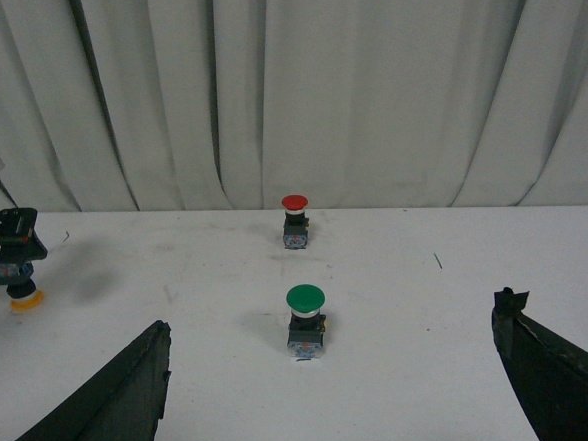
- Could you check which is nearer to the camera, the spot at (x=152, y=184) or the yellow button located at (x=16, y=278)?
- The yellow button located at (x=16, y=278).
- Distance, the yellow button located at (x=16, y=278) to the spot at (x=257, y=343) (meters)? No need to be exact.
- 0.29 meters.
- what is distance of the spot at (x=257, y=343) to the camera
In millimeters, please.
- 436 millimeters.
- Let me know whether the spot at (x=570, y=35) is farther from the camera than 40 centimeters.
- Yes.
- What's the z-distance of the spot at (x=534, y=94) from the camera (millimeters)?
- 581 millimeters.
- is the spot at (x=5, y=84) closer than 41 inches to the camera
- Yes.
